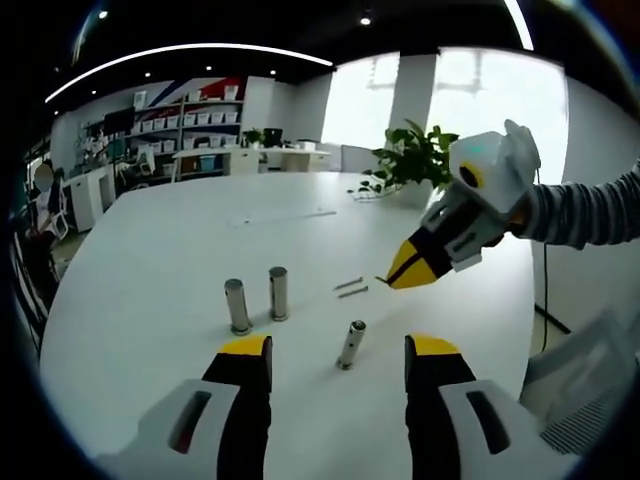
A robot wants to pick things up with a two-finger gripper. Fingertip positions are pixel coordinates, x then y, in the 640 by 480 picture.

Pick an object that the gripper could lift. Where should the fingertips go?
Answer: [[220, 303], [255, 310]]

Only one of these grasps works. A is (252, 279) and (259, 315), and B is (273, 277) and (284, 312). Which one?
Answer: B

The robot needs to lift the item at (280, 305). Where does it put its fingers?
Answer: [[260, 293], [296, 294]]

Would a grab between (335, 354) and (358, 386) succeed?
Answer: No

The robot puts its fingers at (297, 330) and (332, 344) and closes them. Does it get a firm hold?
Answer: No

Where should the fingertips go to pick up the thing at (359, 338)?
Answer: [[333, 340], [368, 352]]

